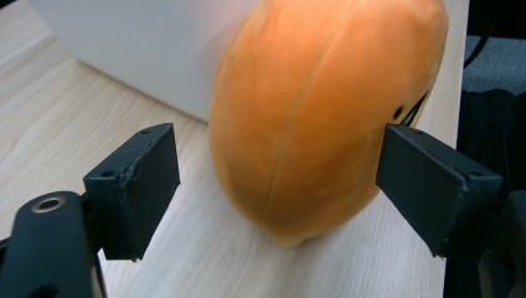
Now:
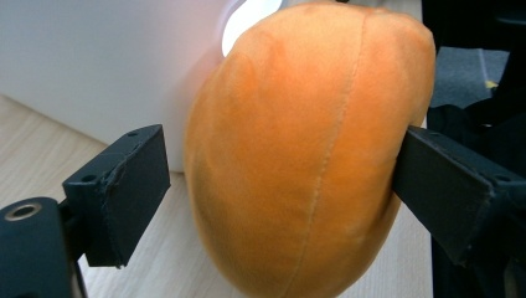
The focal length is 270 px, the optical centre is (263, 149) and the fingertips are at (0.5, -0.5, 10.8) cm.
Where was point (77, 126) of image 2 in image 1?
[135, 84]
